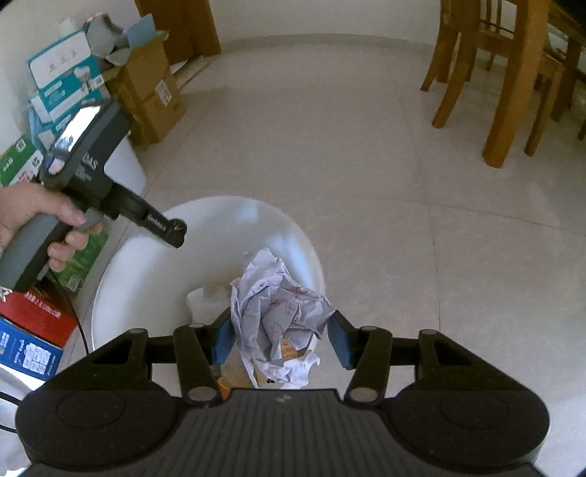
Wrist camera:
**Is it the bin at <146, 278> or the surface at <402, 279> that's closer to the camera?
(A) the bin at <146, 278> (B) the surface at <402, 279>**
A

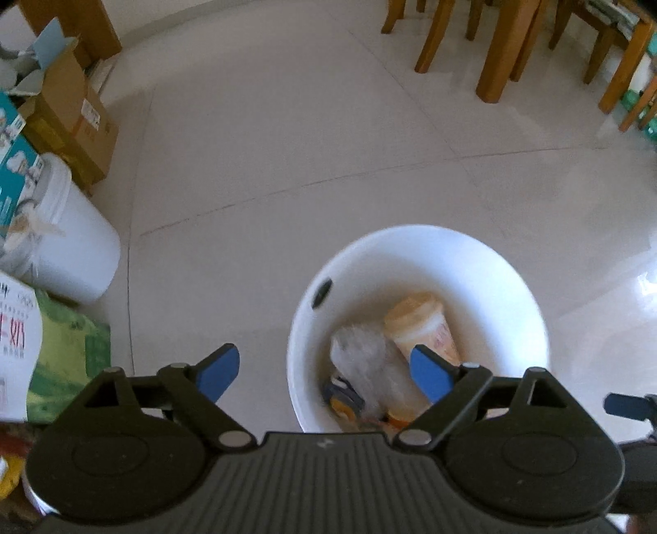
**Is it the surface at <331, 54> or the surface at <161, 199> that's closer to the camera?
(A) the surface at <161, 199> (B) the surface at <331, 54>**
A

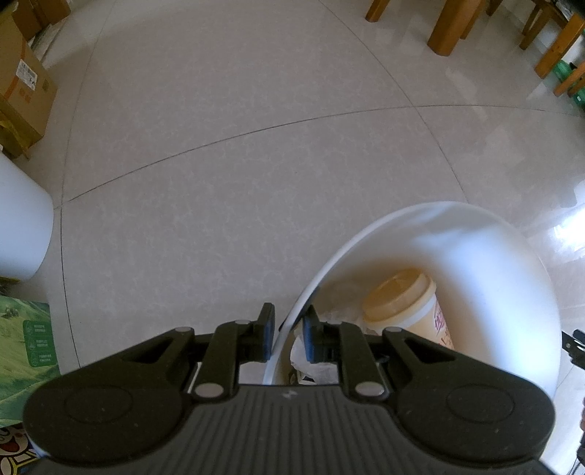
**Is it the surface at <387, 35> or the pale tiled floor at <238, 164> that's closer to the camera?
(A) the surface at <387, 35> (B) the pale tiled floor at <238, 164>**
B

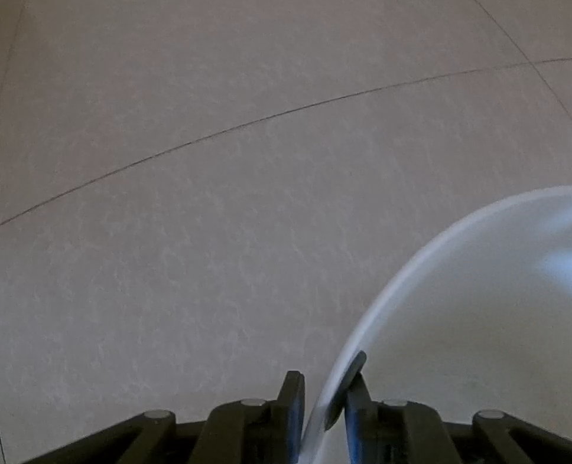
**Is it the surface at <331, 110> or the surface at <24, 341> that's closer to the camera?
(A) the surface at <24, 341> (B) the surface at <331, 110>**
A

